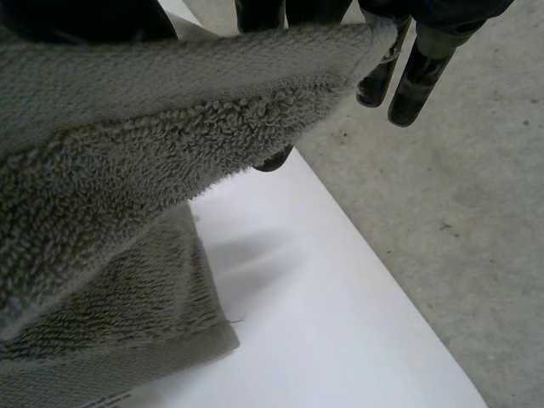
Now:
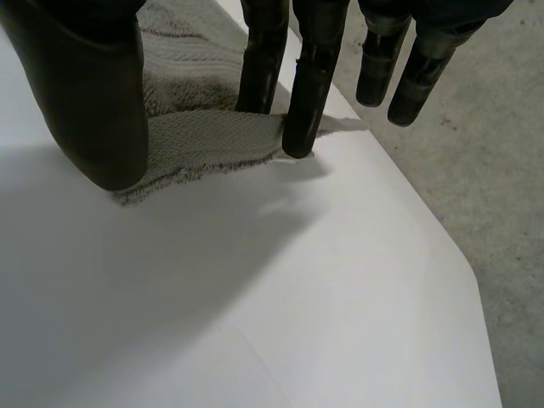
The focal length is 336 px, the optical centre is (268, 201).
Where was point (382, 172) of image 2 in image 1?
[370, 294]
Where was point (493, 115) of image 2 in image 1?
[501, 223]
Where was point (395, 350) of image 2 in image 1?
out of view
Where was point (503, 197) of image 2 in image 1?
[522, 322]
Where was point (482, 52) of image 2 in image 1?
[482, 152]
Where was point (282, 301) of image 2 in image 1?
out of view
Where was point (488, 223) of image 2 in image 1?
[505, 353]
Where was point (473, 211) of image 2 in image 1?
[486, 335]
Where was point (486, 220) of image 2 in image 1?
[503, 349]
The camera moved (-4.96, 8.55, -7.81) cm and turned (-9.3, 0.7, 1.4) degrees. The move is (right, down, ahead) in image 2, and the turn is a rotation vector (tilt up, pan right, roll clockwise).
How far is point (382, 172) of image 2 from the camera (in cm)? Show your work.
Same point in image 1: (370, 294)
Lens distortion: small
With the camera's turn undone = (370, 294) rotated by (9.3, -0.7, -1.4) degrees = (364, 235)
Shift in y = 235 − 172 = 63 px
Pixels from centre = 235 − 201 = 34 px
Depth = (focal length × move down − pixels from centre × move ahead) ÷ shift = (336 × 8.55 − 34 × (-7.81)) ÷ 63 = (2872.8 − (-265.54)) ÷ 63 = 3138.34 ÷ 63 = 49.8 cm
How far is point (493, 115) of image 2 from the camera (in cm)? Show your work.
Same point in image 1: (501, 223)
Lens distortion: small
With the camera's turn undone = (501, 223) rotated by (9.3, -0.7, -1.4) degrees = (496, 163)
Shift in y = 163 − 115 = 48 px
Pixels from centre = 163 − 201 = -38 px
Depth = (focal length × move down − pixels from centre × move ahead) ÷ shift = (336 × 8.55 − (-38) × (-7.81)) ÷ 48 = (2872.8 − 296.78) ÷ 48 = 2576.02 ÷ 48 = 53.7 cm
